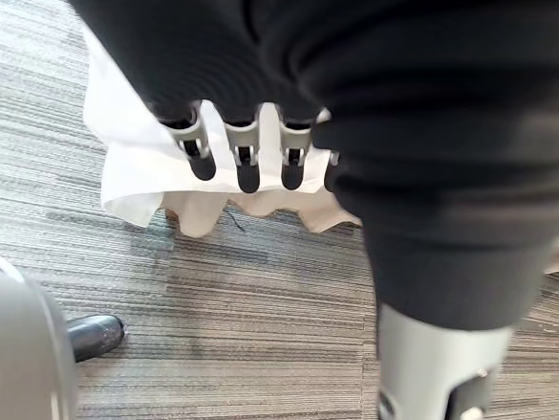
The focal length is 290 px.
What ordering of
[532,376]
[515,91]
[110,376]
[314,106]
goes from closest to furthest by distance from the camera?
[515,91]
[314,106]
[110,376]
[532,376]

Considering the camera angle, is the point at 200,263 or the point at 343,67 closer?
the point at 343,67

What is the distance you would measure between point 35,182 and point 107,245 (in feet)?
0.487

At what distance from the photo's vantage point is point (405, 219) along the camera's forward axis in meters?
0.045

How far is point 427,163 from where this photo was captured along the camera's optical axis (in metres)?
0.042

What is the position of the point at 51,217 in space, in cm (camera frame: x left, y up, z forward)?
(37.0, -1.3, 46.9)

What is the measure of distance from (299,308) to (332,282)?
97 mm

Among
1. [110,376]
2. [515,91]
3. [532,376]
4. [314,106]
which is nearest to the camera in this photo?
[515,91]

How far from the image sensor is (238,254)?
0.569 m

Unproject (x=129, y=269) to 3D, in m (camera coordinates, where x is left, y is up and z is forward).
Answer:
(0.259, -0.103, 0.495)

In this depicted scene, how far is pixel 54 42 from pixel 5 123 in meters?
0.176

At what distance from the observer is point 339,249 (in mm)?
658

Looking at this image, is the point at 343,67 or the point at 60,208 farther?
the point at 60,208

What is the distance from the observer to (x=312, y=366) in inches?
22.56

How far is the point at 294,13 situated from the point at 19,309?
0.592 feet

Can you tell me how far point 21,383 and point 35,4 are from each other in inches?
27.06

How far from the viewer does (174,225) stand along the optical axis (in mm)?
537

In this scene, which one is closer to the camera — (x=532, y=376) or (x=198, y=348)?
(x=198, y=348)

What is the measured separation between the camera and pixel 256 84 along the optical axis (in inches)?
2.57

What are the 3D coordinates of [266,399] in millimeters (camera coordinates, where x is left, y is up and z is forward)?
(25, -358, 527)

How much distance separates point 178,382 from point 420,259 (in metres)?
0.559

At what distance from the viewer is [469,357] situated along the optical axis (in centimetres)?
4.8

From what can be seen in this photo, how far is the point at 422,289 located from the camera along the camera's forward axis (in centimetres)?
4.7
